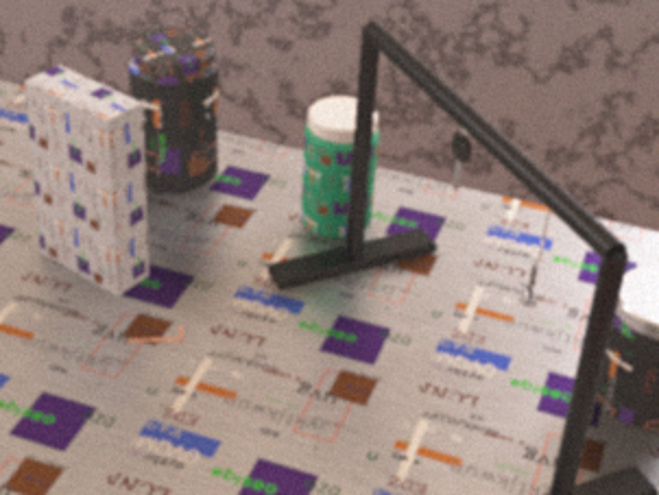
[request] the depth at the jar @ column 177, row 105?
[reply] 1.146 metres.
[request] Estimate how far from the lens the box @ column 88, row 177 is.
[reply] 1.019 metres.
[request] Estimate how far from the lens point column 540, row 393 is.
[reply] 1.003 metres.
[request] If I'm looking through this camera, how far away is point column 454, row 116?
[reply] 0.883 metres.
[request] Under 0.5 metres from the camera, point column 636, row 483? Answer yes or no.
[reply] No.
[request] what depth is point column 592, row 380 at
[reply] 0.806 metres.
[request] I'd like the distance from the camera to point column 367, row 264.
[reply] 1.120 metres.
